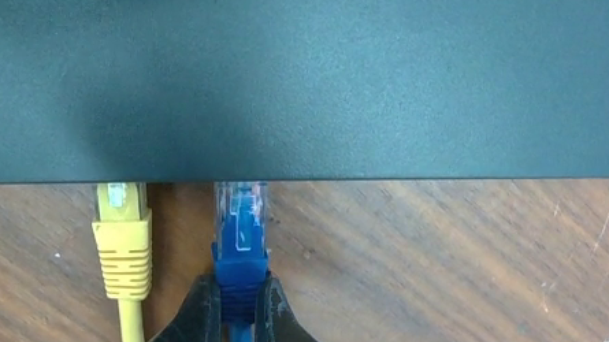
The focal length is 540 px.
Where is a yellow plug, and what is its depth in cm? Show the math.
Position in the image: (121, 231)
Opposite edges: (103, 271), (151, 271)
Span in pixels = 151 - 103 = 48 px
Real span ~ 1.2 cm
Depth = focal length * real span / span in pixels = 540 * 1.2 / 48 = 13.5 cm
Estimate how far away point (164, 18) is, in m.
0.101
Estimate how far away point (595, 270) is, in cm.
15.7
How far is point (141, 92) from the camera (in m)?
0.105
